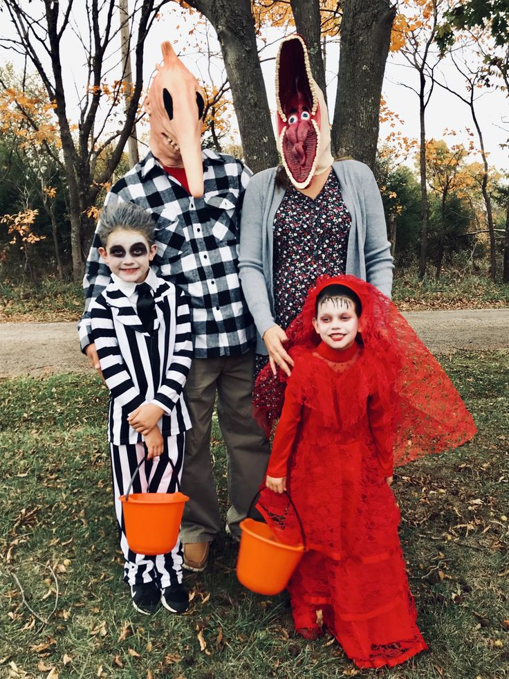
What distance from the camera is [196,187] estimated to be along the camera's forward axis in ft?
7.43

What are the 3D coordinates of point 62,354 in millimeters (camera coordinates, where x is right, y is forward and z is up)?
(-2450, 7219, -194)

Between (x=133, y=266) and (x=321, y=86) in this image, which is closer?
(x=133, y=266)

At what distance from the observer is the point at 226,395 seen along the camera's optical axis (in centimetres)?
274

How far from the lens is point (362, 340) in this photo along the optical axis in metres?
2.12

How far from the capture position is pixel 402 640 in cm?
221

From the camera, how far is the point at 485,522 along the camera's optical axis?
3211mm

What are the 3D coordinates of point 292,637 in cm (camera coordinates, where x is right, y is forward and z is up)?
(16, 234, -123)

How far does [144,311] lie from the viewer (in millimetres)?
2314

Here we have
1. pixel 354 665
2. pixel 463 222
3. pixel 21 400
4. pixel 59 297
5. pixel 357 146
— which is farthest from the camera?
pixel 463 222

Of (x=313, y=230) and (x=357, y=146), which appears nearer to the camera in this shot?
(x=313, y=230)

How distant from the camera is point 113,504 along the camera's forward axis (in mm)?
3479

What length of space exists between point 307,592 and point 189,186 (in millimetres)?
1731

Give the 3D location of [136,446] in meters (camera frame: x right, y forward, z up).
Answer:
(-0.50, 2.38, -0.45)

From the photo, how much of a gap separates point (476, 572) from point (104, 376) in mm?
2025

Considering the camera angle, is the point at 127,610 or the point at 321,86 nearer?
the point at 127,610

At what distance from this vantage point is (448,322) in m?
9.02

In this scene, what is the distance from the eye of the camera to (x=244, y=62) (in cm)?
402

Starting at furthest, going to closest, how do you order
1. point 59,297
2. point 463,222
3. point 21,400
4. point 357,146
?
point 463,222 > point 59,297 > point 21,400 > point 357,146

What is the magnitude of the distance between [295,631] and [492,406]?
335 cm

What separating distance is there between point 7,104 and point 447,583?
469 inches

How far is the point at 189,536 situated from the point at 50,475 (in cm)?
149

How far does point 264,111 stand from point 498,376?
3.69 metres
